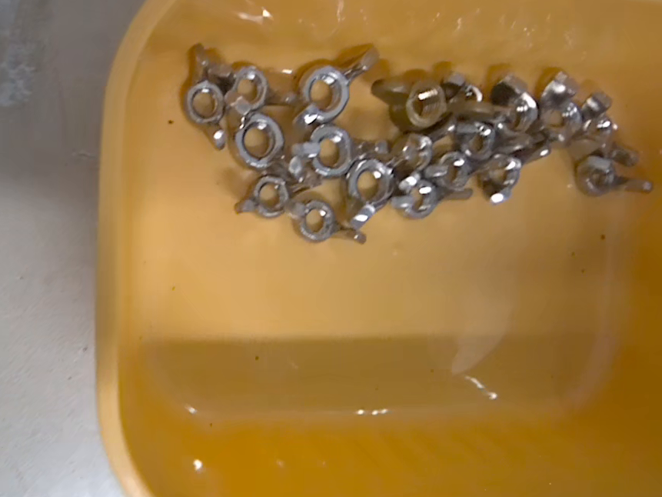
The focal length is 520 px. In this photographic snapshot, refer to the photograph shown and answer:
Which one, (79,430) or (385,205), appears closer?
(79,430)

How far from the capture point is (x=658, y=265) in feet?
0.86

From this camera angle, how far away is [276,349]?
0.21 meters

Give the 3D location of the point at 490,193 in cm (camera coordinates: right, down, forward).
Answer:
(6.1, -2.1, 23.1)

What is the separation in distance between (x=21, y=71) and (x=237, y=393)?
14.1cm

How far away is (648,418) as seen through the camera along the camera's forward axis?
0.843 ft

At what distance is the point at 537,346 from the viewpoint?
10.16 inches

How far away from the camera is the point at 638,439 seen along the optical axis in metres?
0.25

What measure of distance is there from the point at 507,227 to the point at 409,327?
0.06 m

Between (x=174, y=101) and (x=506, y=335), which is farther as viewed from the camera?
(x=506, y=335)

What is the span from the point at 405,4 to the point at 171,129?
8.9 cm

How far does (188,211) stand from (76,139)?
4.9 centimetres

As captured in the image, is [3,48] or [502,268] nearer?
[3,48]

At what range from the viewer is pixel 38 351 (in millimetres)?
176

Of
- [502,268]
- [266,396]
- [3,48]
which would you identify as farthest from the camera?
[502,268]

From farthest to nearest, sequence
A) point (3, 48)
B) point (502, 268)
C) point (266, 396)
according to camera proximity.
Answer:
1. point (502, 268)
2. point (266, 396)
3. point (3, 48)

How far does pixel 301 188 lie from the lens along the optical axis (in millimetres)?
200

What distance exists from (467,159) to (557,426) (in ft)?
0.40

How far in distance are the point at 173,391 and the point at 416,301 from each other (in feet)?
0.35

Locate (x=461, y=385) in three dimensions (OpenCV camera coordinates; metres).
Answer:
(0.053, 0.056, 0.244)

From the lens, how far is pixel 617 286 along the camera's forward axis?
271 millimetres

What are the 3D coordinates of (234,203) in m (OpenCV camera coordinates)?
(-0.039, -0.017, 0.200)

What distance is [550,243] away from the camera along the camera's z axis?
0.26 m
